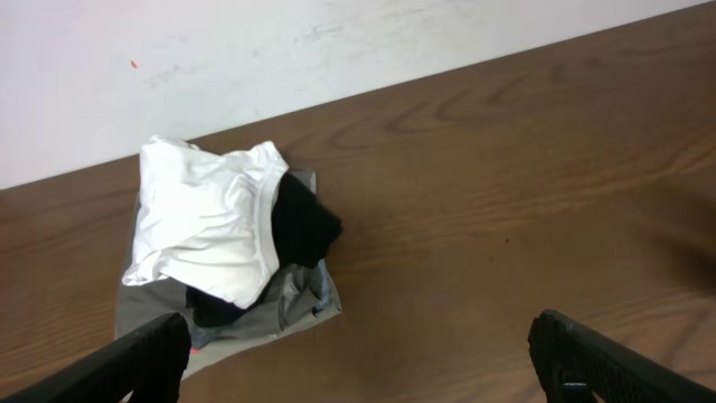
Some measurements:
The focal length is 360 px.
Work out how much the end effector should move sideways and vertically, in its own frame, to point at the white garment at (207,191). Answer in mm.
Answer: 188 millimeters left, then 112 millimeters down
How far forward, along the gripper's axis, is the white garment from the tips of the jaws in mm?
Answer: 333 millimeters
